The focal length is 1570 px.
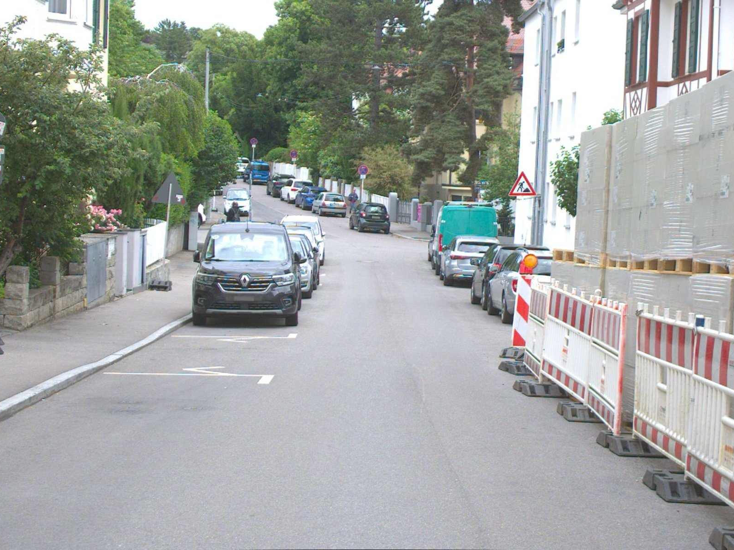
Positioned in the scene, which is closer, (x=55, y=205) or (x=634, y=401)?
(x=634, y=401)

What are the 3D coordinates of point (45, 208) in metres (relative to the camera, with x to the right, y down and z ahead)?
(-4.82, -0.99, 23.56)

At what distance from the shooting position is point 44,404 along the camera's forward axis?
46.3ft

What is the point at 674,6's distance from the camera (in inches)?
1338

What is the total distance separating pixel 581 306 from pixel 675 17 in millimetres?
20244

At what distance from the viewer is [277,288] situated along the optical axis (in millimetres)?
26256

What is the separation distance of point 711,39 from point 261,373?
1653 cm

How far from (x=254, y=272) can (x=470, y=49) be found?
2156 inches

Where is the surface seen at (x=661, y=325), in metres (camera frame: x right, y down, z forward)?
(2.11, 0.36, 11.29)

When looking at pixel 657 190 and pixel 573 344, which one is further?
pixel 573 344

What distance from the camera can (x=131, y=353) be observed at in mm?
19994

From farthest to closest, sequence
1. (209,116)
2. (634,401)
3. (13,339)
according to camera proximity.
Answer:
1. (209,116)
2. (13,339)
3. (634,401)

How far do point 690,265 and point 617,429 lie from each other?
2.19 metres

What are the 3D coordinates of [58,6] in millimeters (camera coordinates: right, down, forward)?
(-5842, -5060, 29746)

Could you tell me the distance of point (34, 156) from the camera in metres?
22.1

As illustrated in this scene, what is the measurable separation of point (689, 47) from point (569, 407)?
20119 millimetres

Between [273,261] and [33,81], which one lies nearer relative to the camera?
[33,81]

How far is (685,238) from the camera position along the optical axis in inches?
468

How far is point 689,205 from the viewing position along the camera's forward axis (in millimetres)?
11914

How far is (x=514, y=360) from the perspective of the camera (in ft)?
67.8

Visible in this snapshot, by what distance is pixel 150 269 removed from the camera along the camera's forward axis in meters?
33.9

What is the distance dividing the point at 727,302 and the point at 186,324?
54.8ft

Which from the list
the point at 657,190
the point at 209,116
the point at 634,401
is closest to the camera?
the point at 634,401
